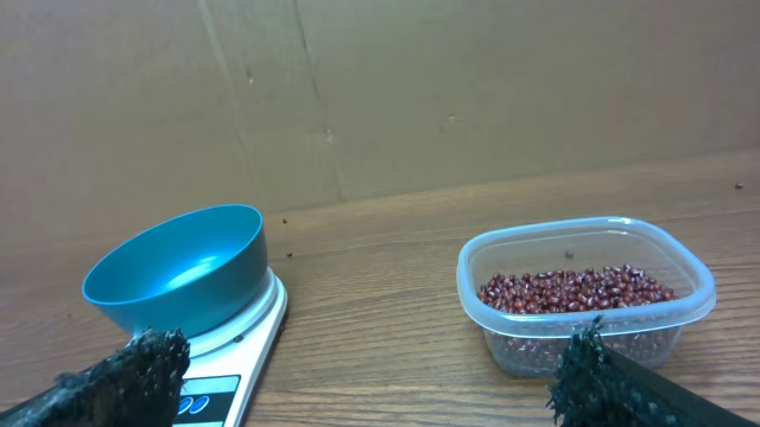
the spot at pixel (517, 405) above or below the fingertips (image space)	below
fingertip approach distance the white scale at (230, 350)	18.7 cm
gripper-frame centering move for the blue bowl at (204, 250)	20.2 cm left; 15.5 cm down
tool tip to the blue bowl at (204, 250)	40.4 cm
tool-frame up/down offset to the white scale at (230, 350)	18.3 cm down
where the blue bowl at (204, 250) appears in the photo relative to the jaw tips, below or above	above
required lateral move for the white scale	left
